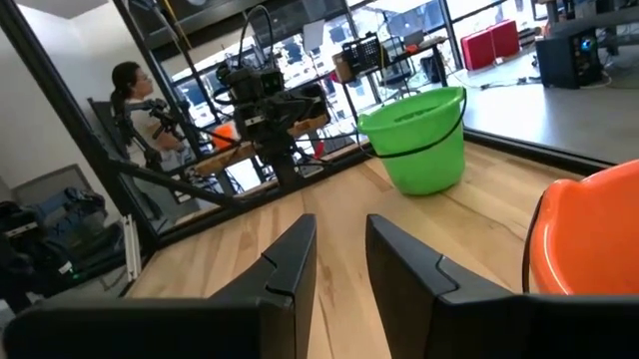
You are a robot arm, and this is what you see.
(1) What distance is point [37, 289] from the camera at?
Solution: ~75.7 centimetres
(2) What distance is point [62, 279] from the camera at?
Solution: ~76.1 centimetres
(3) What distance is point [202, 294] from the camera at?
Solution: ~49.8 centimetres
